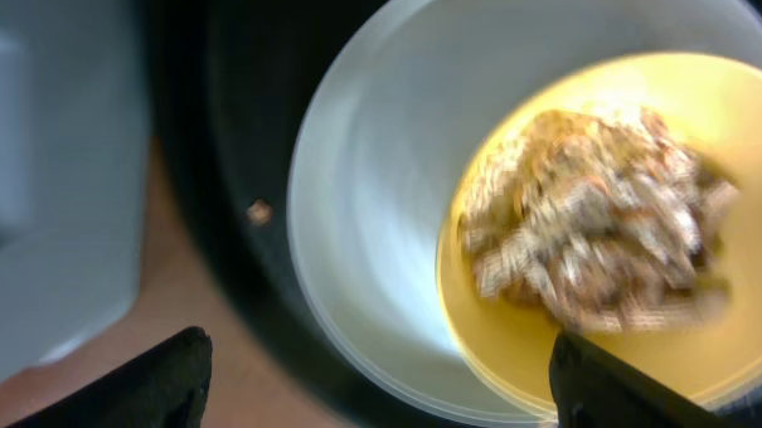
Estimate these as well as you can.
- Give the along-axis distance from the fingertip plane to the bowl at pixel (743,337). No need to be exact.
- 4 cm
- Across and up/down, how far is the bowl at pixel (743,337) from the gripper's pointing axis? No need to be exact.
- 13 cm right, then 3 cm down
